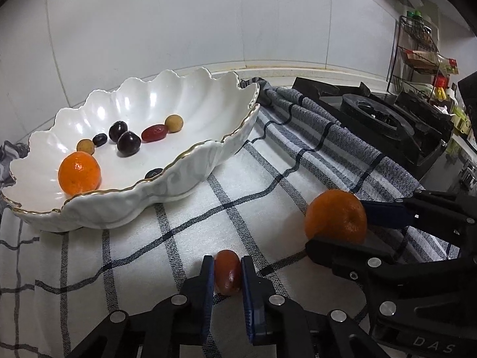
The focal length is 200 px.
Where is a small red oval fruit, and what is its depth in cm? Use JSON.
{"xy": [228, 272], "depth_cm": 11.4}
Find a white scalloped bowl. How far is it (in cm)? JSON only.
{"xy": [219, 112], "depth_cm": 22.2}
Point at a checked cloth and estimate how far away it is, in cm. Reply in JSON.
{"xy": [74, 293], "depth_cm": 11.3}
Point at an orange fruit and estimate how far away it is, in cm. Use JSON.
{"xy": [336, 214], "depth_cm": 11.1}
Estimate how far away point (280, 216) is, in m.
0.155
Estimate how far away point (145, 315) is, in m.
0.070
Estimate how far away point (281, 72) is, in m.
0.357
